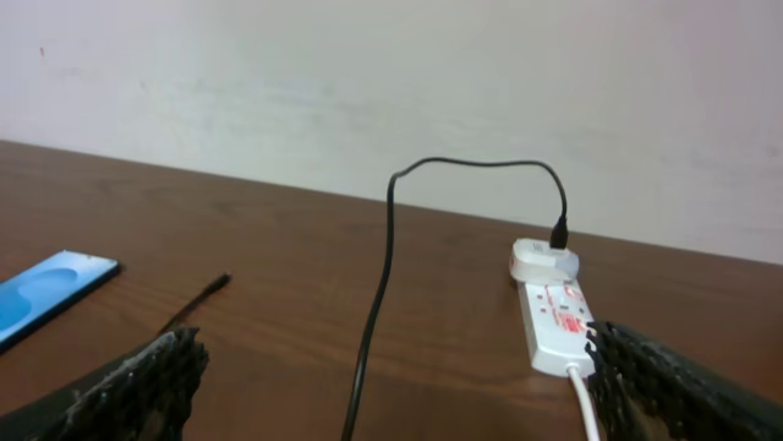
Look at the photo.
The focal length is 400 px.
gap fingertips the phone - 0.424 metres
gap fingertips the white adapter at pixel (542, 265) - 0.358 metres
